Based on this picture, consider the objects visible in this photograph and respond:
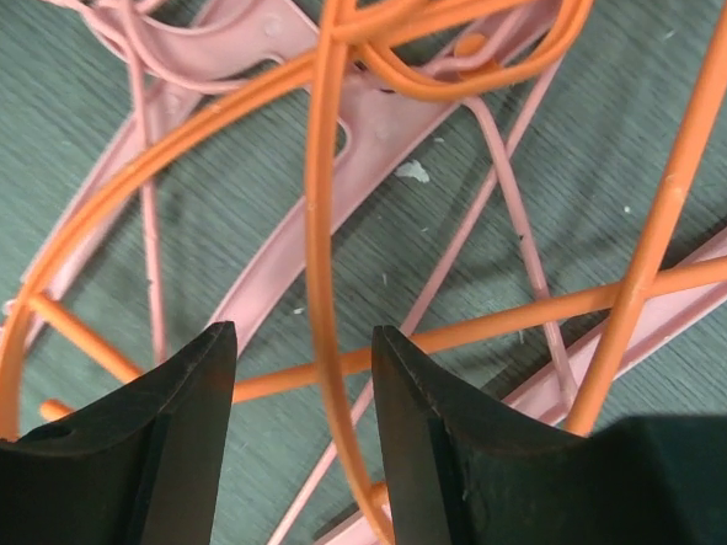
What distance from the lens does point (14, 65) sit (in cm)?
17.7

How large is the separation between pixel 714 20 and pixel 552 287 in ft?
0.288

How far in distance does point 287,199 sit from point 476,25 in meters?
0.079

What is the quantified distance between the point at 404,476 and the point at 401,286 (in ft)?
0.310

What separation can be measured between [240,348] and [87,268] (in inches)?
2.59

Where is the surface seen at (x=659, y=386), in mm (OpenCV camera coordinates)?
(98, 38, 187)

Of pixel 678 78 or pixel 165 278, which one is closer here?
pixel 678 78

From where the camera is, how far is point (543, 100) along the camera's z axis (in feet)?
0.551

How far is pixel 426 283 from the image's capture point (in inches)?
7.26

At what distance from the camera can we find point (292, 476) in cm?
20.6

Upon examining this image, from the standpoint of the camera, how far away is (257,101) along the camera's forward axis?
16.1 centimetres

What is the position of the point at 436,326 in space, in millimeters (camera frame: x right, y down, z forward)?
(25, 19, 188)

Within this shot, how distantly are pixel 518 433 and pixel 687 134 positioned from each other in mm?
117

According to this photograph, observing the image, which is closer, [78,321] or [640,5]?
[640,5]

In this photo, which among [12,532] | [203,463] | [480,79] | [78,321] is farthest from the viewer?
[78,321]

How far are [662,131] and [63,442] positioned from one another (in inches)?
6.94

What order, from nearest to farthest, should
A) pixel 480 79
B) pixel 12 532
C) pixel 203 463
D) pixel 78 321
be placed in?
pixel 12 532
pixel 203 463
pixel 480 79
pixel 78 321

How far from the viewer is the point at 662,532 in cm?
3.4

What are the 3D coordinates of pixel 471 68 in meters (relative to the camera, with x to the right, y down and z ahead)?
(0.031, -0.060, 0.159)

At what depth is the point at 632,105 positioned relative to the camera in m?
0.167

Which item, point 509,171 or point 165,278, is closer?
point 509,171

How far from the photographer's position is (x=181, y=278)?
191 mm

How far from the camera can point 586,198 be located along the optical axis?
6.86 inches
